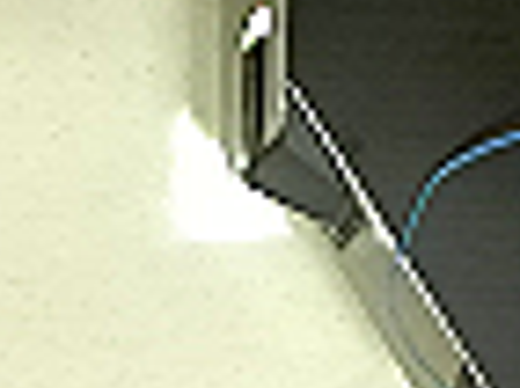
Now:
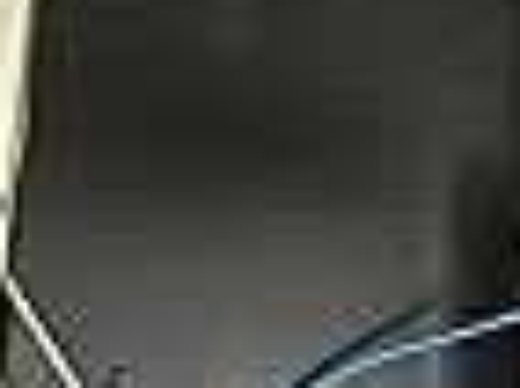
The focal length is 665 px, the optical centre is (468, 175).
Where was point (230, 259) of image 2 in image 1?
[410, 74]
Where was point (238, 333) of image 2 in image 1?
[418, 120]
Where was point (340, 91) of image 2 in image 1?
out of view
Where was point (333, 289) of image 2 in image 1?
[473, 93]
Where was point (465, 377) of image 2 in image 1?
out of view
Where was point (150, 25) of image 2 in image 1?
out of view
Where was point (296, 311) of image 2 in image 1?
[452, 107]
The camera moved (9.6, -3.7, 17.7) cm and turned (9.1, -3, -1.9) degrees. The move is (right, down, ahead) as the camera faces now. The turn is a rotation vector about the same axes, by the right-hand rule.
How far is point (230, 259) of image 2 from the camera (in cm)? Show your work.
Match in image 1: (410, 74)
Lens distortion: small
Without the rotation = (410, 74) rotated by (-9.1, 3, 1.9) degrees = (447, 179)
Disparity in x = 447 - 230 = 217 px
Pixels from centre = 447 - 468 = -21 px
Depth = (focal length × move right - pixels from centre × move ahead) / disparity = (665 × 9.6 - (-21) × 17.7) / 217 = (6384 - (-371.7)) / 217 = 6755.7 / 217 = 31.1 cm
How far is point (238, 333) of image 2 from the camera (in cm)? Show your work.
Match in image 1: (418, 120)
Lens distortion: small
Without the rotation = (418, 120) rotated by (-9.1, 3, 1.9) degrees = (453, 225)
Disparity in x = 453 - 238 = 215 px
Pixels from centre = 453 - 468 = -15 px
Depth = (focal length × move right - pixels from centre × move ahead) / disparity = (665 × 9.6 - (-15) × 17.7) / 215 = (6384 - (-265.5)) / 215 = 6649.5 / 215 = 30.9 cm
